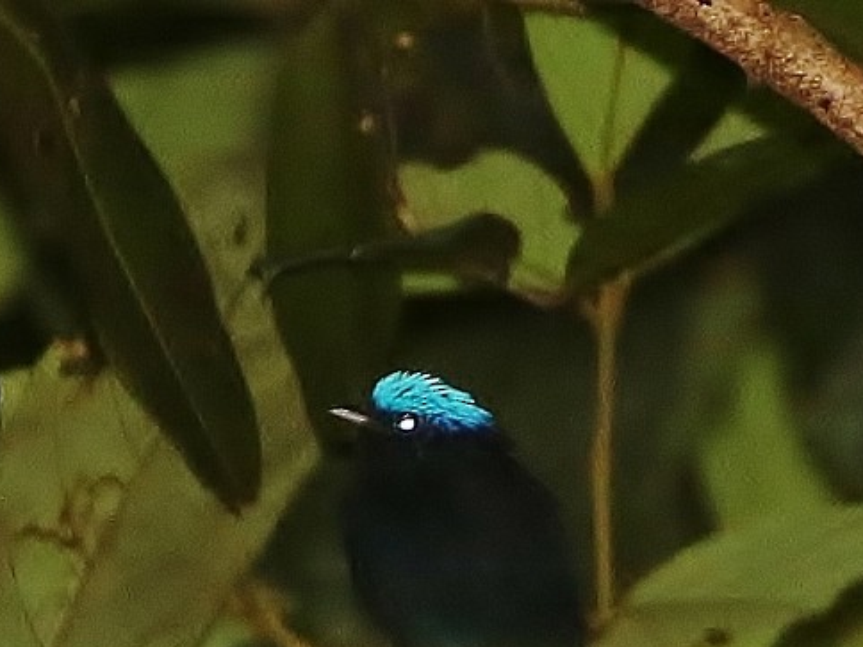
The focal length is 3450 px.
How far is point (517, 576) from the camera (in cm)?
73.3
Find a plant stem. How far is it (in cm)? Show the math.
Position in the image: (603, 435)
Edges: (599, 628), (610, 282)
Span in pixels = sqrt((610 - 599)**2 + (628 - 282)**2) = 346 px
Real span ~ 7.1 cm
Distance = focal length * real span / span in pixels = 3450 * 7.1 / 346 = 70.8 cm
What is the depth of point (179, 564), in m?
0.677
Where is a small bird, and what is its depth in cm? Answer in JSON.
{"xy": [455, 535], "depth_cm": 76.4}
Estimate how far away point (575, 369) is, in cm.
79.4
